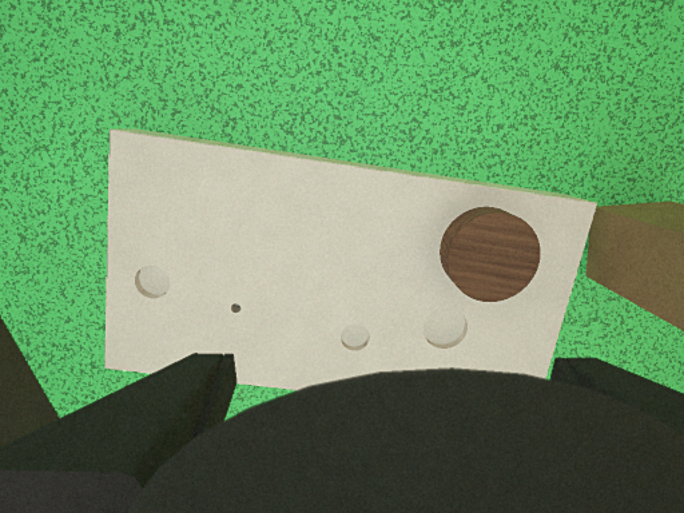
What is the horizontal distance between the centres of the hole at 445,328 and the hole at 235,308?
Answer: ~9.1cm
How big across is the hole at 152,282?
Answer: ~1.4cm
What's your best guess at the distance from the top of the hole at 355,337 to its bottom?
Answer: ~0.4cm
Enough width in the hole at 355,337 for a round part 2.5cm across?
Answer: no
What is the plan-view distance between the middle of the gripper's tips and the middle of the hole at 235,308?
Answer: ~5.7cm
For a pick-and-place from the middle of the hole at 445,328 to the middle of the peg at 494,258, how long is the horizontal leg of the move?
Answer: ~3.8cm
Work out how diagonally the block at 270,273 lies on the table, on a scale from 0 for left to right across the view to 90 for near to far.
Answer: ~9 deg
